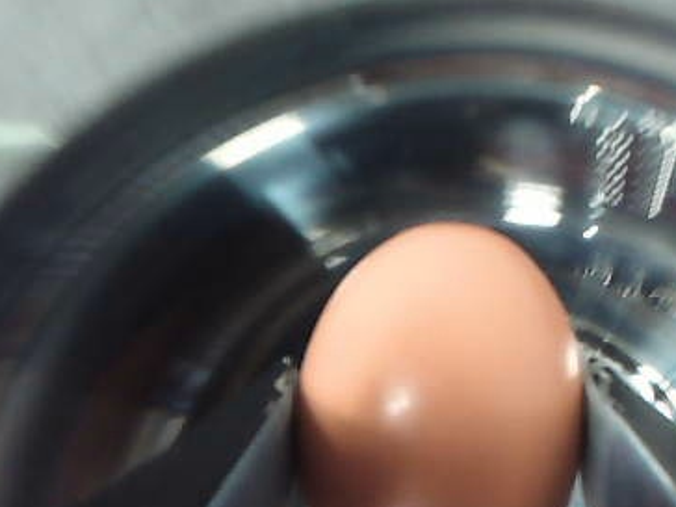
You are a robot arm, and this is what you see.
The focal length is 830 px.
**Can you tell how far the egg at (439,418) is from the camera, in inches?**
Around 4 inches.

**How far does the camera sit from point (331,153), in inches?**
Around 7 inches.

**distance from point (281,455) to the egg at (439,418), in inches?**
Around 1 inch.

**From where this photo was taken, how far away is point (216,416), in inches?**
Around 4 inches.

**Estimate, in the real 3D scene, the distance from point (329,19) to point (216,416). [inches]**
Around 4 inches.

**Is point (281,455) in excess of 2.4 inches from the lens? (Y/N)**
Y.

**Please report the distance between the lens and point (398,110). [inches]**
Around 7 inches.

